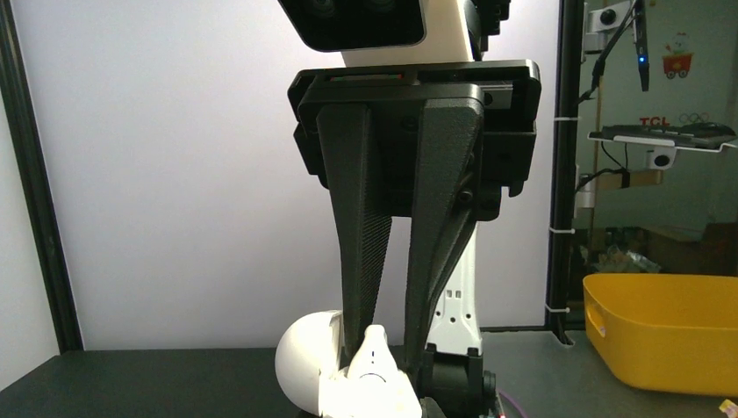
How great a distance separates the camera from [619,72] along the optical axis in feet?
7.54

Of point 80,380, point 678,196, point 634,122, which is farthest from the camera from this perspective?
point 678,196

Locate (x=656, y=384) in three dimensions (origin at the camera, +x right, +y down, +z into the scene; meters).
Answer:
(0.424, 0.258, 0.551)

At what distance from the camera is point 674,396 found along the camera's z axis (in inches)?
21.69

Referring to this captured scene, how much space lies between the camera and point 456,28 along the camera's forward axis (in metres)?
0.14

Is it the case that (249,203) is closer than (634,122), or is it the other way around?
(249,203)

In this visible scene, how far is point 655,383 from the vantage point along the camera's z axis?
550mm

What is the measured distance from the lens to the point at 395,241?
749 mm

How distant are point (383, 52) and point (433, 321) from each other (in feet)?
1.17

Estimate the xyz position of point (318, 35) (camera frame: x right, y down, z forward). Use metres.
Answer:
(-0.016, -0.056, 0.124)

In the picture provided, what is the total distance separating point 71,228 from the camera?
76.9 centimetres

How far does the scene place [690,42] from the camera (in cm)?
222.8

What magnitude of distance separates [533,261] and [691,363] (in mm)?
283

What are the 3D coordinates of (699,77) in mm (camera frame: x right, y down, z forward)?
(1994, -791, 2269)

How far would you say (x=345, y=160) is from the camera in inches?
5.34

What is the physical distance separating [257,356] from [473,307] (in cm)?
47.0

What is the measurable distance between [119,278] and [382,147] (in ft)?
2.75

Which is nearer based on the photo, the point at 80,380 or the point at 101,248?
the point at 80,380

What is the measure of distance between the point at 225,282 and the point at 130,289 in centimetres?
20.5

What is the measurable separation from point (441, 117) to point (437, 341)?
0.36m

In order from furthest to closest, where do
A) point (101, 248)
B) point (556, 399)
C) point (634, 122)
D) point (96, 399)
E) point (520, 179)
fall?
1. point (634, 122)
2. point (101, 248)
3. point (96, 399)
4. point (556, 399)
5. point (520, 179)

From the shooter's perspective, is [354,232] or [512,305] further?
[512,305]

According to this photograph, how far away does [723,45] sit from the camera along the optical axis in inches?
87.57
